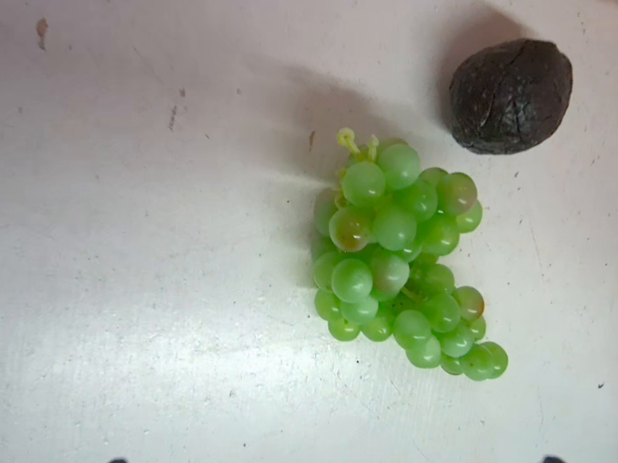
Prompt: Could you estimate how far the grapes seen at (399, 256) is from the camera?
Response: Somewhere near 199 millimeters.

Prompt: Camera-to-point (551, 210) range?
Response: The camera is 308 millimeters from point (551, 210).

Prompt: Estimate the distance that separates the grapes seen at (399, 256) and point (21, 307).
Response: Roughly 163 millimeters in a straight line.

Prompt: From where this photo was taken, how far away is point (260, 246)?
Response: Roughly 231 millimeters from the viewpoint.

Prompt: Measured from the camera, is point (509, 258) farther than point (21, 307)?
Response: Yep.

